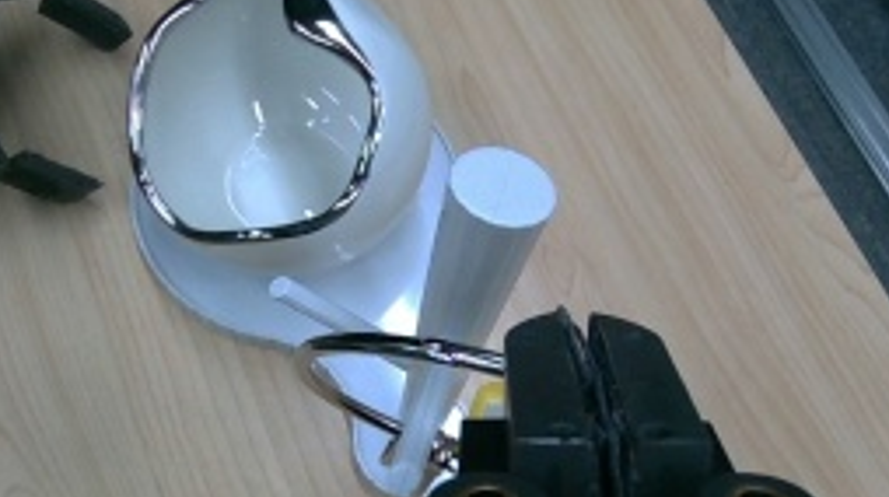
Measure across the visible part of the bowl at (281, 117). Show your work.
Actual size ≈ 13.0 cm
Opposite edges: (139, 69), (424, 164)
Size in the image = √((424 - 139)² + (164 - 69)²) = 300 px
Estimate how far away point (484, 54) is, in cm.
46.3
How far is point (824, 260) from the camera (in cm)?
45.8
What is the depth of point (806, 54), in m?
1.301
